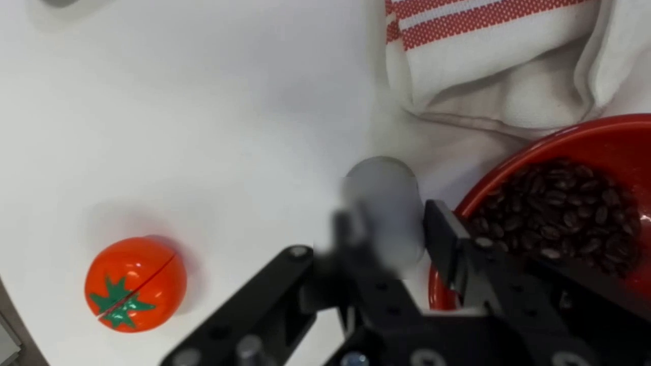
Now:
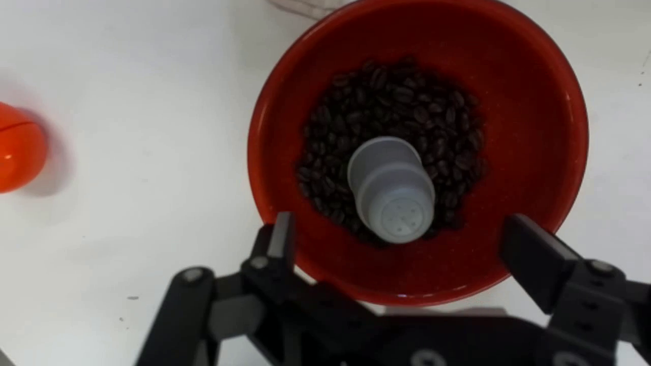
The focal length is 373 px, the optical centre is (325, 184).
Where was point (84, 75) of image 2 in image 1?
[219, 200]
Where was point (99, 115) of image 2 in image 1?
[234, 235]
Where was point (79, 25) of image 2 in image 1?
[215, 155]
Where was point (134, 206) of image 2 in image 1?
hidden
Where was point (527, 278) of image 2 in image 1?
on the gripper
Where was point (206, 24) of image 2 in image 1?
[345, 143]
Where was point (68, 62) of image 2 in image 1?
[204, 190]
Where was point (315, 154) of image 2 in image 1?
hidden
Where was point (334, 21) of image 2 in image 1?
[528, 162]
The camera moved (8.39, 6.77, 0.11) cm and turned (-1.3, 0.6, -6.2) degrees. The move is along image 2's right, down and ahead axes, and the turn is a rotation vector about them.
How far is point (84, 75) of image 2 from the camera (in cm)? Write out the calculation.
In image 1: (219, 200)
Lens distortion: small
With the camera's turn undone = (219, 200) rotated by (1.3, -0.6, 6.2) degrees = (214, 180)
Shift in x = 214 - 84 = 130 px
Pixels from centre = 214 - 325 = -111 px
Depth = (focal length · move right - pixels from centre · move ahead) / shift = (373 · 8.39 - (-111) · 0.11) / 130 = (3129.47 - (-12.21)) / 130 = 3141.68 / 130 = 24.2 cm
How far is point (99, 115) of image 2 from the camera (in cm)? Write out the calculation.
In image 1: (234, 235)
Lens distortion: small
With the camera's turn undone = (234, 235) rotated by (1.3, -0.6, 6.2) degrees = (226, 216)
Shift in x = 226 - 99 = 127 px
Pixels from centre = 226 - 325 = -99 px
Depth = (focal length · move right - pixels from centre · move ahead) / shift = (373 · 8.39 - (-99) · 0.11) / 127 = (3129.47 - (-10.89)) / 127 = 3140.36 / 127 = 24.7 cm
